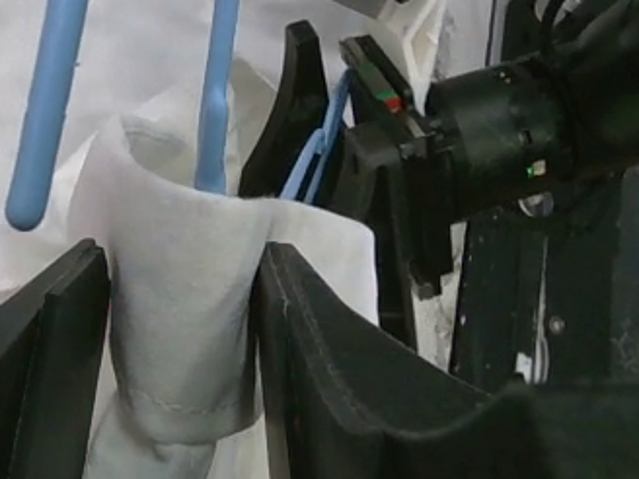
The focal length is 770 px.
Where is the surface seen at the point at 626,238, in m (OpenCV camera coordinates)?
(0.244, -0.003, 0.650)

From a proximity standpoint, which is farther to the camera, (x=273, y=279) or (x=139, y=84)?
(x=139, y=84)

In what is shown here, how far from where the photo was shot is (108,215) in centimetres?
13.6

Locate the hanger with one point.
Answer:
(219, 37)

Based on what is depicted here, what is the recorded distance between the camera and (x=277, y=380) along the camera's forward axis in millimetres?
120

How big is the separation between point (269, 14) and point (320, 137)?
240 mm

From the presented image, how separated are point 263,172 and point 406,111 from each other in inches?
3.30

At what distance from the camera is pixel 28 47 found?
17.41 inches

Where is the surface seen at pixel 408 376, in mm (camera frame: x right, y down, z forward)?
(9, 14, 85)

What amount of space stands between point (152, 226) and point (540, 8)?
0.617m

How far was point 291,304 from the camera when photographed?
0.110 metres

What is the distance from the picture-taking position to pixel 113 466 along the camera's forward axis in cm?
14.8

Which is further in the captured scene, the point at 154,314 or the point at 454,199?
the point at 454,199

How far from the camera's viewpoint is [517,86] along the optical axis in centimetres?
30.4

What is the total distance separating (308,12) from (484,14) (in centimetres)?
20.0

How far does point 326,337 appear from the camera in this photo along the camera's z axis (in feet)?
0.317

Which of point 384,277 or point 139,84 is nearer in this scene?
point 384,277

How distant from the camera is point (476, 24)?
2.166 ft
